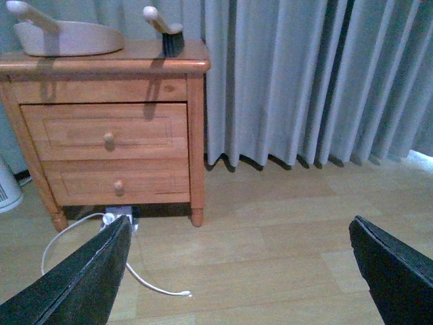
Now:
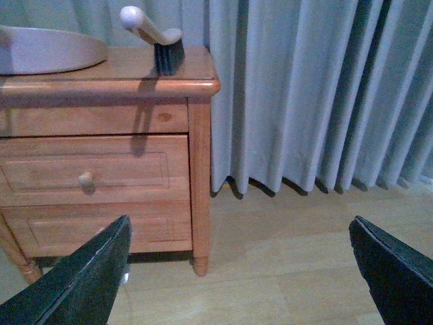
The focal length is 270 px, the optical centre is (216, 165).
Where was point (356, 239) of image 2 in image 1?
on the gripper
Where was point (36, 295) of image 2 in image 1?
on the gripper
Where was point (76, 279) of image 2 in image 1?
on the gripper
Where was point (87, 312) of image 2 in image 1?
on the gripper
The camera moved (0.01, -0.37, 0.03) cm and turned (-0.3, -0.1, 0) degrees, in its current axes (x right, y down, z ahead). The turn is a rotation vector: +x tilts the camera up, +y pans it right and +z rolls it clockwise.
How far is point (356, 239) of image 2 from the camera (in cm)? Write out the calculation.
Same point in image 1: it moves with the camera, so can't triangulate
Depth ~ 9.7 cm
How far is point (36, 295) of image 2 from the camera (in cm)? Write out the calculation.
Same point in image 1: it moves with the camera, so can't triangulate
Depth ~ 6.3 cm
